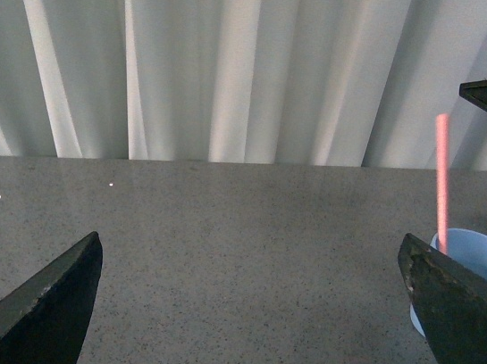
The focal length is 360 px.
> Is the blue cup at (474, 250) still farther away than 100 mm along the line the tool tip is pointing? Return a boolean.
True
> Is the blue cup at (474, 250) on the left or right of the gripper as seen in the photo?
Right.
